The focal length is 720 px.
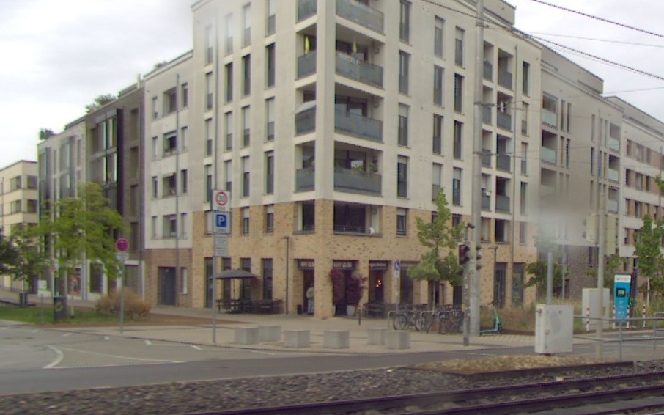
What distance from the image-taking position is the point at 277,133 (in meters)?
40.8

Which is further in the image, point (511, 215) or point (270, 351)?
point (511, 215)

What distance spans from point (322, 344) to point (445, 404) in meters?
10.4

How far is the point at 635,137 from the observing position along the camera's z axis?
7377 cm

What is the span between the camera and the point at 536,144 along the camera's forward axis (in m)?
55.8

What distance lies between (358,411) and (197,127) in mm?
42319

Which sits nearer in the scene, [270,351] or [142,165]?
[270,351]

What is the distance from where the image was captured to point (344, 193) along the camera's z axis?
38.4 m

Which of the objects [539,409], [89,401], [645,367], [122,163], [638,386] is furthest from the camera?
[122,163]

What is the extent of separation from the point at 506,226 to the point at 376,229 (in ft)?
51.3

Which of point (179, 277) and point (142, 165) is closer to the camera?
point (179, 277)

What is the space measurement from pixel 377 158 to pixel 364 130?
71.1 inches

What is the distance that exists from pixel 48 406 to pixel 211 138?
130ft

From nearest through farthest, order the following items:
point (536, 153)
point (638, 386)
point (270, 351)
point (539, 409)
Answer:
1. point (539, 409)
2. point (638, 386)
3. point (270, 351)
4. point (536, 153)

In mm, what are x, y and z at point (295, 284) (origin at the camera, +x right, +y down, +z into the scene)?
(-1900, 4038, 39372)

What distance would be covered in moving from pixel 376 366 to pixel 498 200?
133 ft

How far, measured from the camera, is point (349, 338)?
67.4 feet

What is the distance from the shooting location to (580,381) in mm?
11866

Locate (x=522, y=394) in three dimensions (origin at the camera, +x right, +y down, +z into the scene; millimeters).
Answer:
(2863, 2710, 10471)

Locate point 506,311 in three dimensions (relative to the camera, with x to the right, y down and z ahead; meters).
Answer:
(6.86, 3.89, 27.54)

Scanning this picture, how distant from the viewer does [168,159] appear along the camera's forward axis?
54316mm

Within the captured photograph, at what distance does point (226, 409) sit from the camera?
864 cm

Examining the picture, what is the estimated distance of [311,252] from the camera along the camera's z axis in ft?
123
